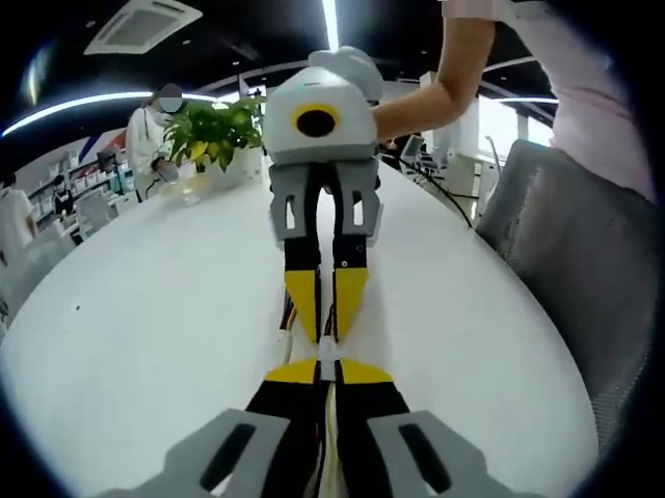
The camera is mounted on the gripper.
pixel of the potted plant = [213, 130]
camera-to-spot at [488, 405] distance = 86 mm.
lens-to-spot at [217, 372] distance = 122 mm.
3D distance between the spot at [369, 158] and the white JST connector at [327, 353] = 142 mm.
